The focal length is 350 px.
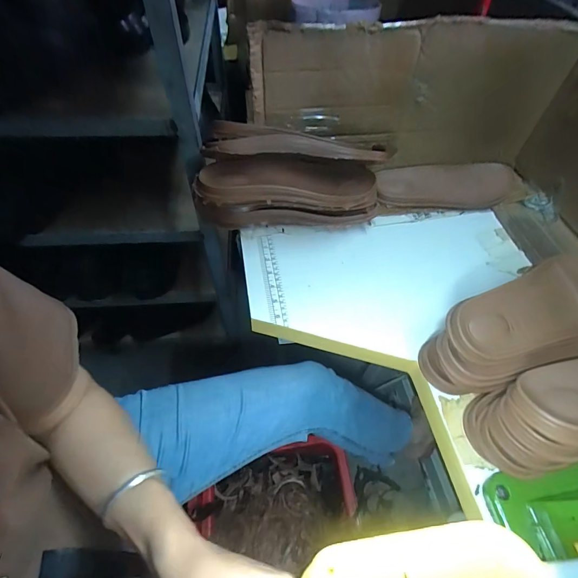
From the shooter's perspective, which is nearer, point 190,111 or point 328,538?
point 190,111

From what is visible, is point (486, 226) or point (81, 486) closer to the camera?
point (81, 486)

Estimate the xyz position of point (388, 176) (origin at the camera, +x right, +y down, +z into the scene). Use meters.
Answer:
(0.184, -0.206, 0.639)

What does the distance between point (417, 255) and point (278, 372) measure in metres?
0.30

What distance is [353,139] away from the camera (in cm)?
61.7

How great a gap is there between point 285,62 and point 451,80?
0.866ft

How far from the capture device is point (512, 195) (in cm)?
63.4

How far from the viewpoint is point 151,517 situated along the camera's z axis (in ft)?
0.84

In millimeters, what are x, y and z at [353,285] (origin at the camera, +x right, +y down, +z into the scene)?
(109, -6, 584)

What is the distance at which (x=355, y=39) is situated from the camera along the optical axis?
1.660 feet

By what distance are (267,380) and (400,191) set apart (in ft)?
1.31

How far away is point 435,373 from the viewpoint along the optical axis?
1.378ft

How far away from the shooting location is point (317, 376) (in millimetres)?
576

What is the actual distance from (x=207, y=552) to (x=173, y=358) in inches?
39.77

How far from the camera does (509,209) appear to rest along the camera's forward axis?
0.62 m

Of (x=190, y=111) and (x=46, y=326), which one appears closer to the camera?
(x=46, y=326)

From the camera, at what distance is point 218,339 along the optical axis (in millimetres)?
1158

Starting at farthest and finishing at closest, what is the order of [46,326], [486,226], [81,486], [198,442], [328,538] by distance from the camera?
[328,538]
[486,226]
[198,442]
[81,486]
[46,326]

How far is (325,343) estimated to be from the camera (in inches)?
18.50

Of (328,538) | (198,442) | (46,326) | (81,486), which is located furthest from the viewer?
(328,538)

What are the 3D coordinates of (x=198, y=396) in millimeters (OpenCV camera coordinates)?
(-139, 166, 535)

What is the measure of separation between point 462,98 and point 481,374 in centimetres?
46.1

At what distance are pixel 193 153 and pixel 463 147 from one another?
0.49m
